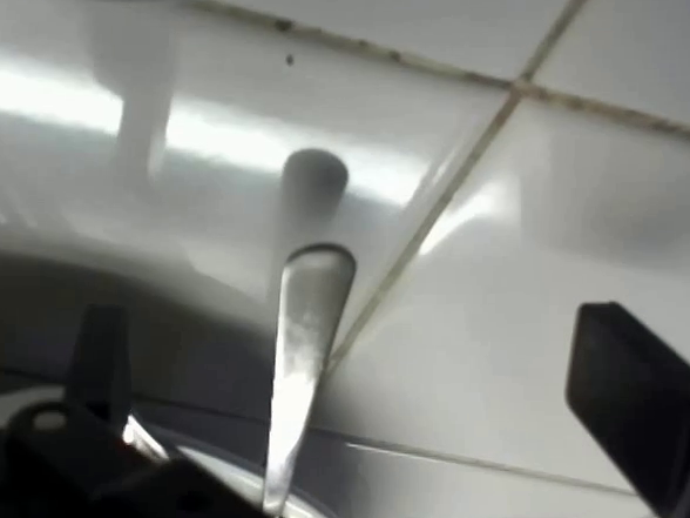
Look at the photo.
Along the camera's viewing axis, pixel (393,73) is 14 centimeters out.
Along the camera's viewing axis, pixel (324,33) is 13 centimeters out.
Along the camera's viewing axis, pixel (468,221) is 16 centimeters out.
